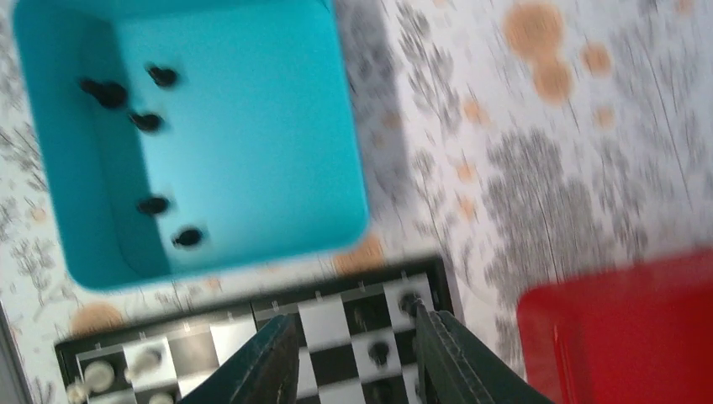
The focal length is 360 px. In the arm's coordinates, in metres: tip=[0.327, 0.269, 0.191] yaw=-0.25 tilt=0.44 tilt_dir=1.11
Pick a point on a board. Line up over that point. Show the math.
Board: pixel (350, 317)
Going straight down, the gripper lands at: (345, 246)
Gap right in the picture ≈ 0.002 m
Gap up in the picture ≈ -0.050 m
Picture right, in the arm's axes = (cos(yaw), sin(yaw)) = (cos(-0.25), sin(-0.25)) = (0.969, -0.247)
Picture up, in the arm's axes = (-sin(yaw), cos(yaw)) = (0.247, 0.969)
Move = gap right × picture right + gap up × picture up = 0.002 × (0.969, -0.247) + (-0.050) × (0.247, 0.969) = (-0.010, -0.049) m
Target = tip + move = (0.327, 0.269) + (-0.010, -0.049) = (0.317, 0.220) m
Distance to move = √((-0.010)² + (-0.049)²) = 0.050 m
Already lined up (within 0.02 m)? 0.050 ≥ 0.02, so no
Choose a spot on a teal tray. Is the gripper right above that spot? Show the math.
Teal tray: pixel (248, 160)
Going straight down, the gripper lands at: (345, 246)
Gap right in the picture ≈ -0.071 m
Gap up in the picture ≈ 0.065 m
Picture right, in the arm's axes = (cos(yaw), sin(yaw)) = (cos(-0.25), sin(-0.25)) = (0.969, -0.247)
Picture up, in the arm's axes = (-sin(yaw), cos(yaw)) = (0.247, 0.969)
Move = gap right × picture right + gap up × picture up = -0.071 × (0.969, -0.247) + 0.065 × (0.247, 0.969) = (-0.053, 0.081) m
Target = tip + move = (0.327, 0.269) + (-0.053, 0.081) = (0.274, 0.350) m
Distance to move = √((-0.053)² + 0.081²) = 0.097 m
Lined up (within 0.02 m)? 0.097 ≥ 0.02, so no
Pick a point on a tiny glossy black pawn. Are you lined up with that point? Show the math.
Tiny glossy black pawn: pixel (152, 206)
Going straight down, the gripper lands at: (345, 246)
Gap right in the picture ≈ -0.138 m
Gap up in the picture ≈ 0.032 m
Picture right, in the arm's axes = (cos(yaw), sin(yaw)) = (cos(-0.25), sin(-0.25)) = (0.969, -0.247)
Picture up, in the arm's axes = (-sin(yaw), cos(yaw)) = (0.247, 0.969)
Move = gap right × picture right + gap up × picture up = -0.138 × (0.969, -0.247) + 0.032 × (0.247, 0.969) = (-0.126, 0.065) m
Target = tip + move = (0.327, 0.269) + (-0.126, 0.065) = (0.201, 0.334) m
Distance to move = √((-0.126)² + 0.065²) = 0.142 m
Lined up (within 0.02 m)? 0.142 ≥ 0.02, so no
